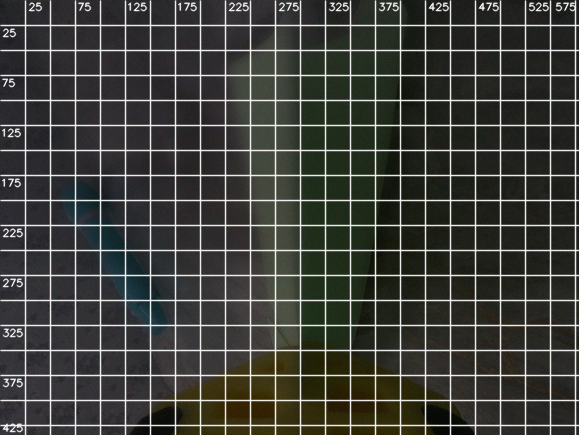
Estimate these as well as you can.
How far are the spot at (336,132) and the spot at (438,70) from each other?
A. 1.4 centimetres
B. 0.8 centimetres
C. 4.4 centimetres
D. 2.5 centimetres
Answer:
D. 2.5 centimetres
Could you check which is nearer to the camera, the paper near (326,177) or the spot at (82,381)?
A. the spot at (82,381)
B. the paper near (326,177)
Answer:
B. the paper near (326,177)
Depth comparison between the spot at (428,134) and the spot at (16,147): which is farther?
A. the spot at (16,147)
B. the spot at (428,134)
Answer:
A. the spot at (16,147)
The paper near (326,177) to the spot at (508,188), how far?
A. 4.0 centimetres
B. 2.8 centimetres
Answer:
A. 4.0 centimetres
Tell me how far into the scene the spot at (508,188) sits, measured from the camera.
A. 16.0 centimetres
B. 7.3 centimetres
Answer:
B. 7.3 centimetres
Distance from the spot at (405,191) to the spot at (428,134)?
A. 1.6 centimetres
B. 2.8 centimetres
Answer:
A. 1.6 centimetres
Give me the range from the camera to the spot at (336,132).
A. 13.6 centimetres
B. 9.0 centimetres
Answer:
B. 9.0 centimetres
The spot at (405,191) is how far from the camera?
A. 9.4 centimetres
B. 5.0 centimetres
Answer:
A. 9.4 centimetres
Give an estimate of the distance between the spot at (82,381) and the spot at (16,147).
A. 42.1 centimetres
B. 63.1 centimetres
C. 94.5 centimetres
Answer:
A. 42.1 centimetres
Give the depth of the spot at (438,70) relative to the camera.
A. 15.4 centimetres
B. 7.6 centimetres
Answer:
B. 7.6 centimetres
